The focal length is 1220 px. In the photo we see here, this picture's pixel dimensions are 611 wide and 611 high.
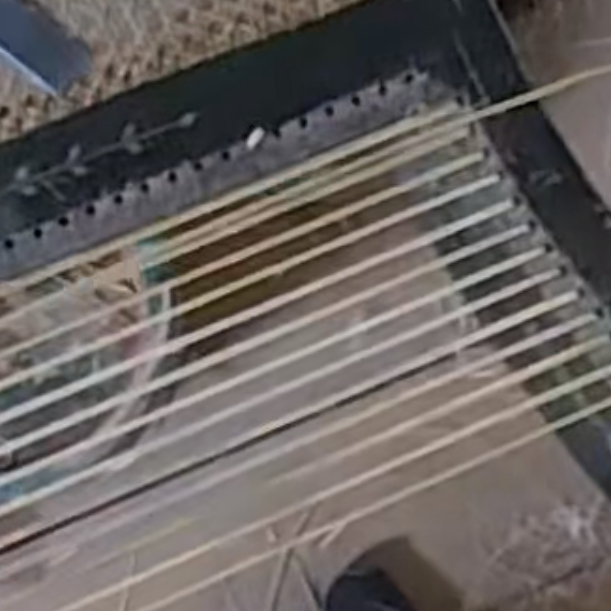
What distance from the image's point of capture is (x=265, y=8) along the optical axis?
53.4 cm

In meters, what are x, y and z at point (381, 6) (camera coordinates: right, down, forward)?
(0.034, -0.134, 0.547)

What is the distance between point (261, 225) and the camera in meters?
0.54

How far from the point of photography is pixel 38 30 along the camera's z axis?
516 millimetres

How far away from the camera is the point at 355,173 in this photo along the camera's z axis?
0.54 metres

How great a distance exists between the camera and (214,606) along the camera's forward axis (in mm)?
1239

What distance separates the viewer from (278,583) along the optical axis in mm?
1253

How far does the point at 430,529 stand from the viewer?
1253mm

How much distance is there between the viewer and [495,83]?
548 millimetres

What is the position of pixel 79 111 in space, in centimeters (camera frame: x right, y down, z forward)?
(-9.8, -8.4, 52.1)

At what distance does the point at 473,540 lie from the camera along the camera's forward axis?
1.26 metres

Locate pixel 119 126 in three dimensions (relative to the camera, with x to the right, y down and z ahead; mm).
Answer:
(-81, -78, 524)
